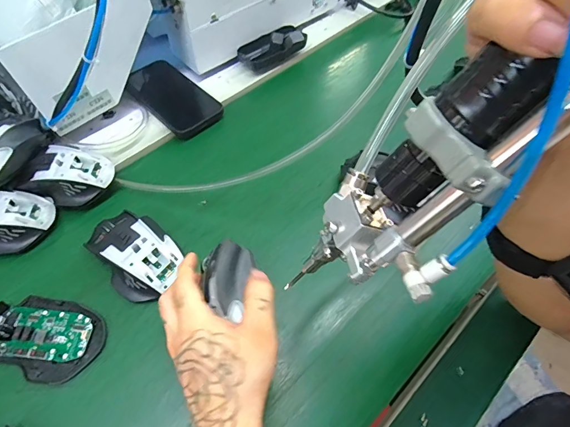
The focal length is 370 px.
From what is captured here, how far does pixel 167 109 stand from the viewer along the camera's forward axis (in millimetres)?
683

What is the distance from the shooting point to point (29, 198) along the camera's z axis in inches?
15.76

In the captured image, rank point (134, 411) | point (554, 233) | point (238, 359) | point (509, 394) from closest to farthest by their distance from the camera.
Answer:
point (554, 233) < point (238, 359) < point (134, 411) < point (509, 394)

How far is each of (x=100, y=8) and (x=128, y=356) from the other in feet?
1.012

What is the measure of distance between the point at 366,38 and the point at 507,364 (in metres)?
0.566

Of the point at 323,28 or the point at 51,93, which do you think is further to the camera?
the point at 323,28

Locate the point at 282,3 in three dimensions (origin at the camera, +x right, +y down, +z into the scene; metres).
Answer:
(-0.006, -0.324, 0.565)

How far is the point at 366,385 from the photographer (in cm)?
34.0

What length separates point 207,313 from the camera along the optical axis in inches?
10.82

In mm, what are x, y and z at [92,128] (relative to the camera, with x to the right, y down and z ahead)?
(-268, -118, 493)

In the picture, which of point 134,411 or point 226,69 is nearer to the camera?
point 134,411

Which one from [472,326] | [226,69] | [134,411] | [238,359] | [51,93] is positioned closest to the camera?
[238,359]

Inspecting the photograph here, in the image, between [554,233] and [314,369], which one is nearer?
[554,233]

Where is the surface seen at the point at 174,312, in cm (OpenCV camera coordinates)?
(-8.8, 7.9, 28.7)

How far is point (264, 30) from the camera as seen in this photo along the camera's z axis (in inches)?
22.75

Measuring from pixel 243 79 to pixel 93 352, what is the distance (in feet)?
1.371

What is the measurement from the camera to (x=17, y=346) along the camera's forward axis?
0.330 meters

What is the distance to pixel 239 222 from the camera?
1.426 ft

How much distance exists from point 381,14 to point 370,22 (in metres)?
0.020

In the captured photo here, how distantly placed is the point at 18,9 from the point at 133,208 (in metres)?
0.353

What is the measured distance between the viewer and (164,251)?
14.69 inches

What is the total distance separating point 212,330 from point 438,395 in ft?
0.697

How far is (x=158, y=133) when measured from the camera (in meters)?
0.486
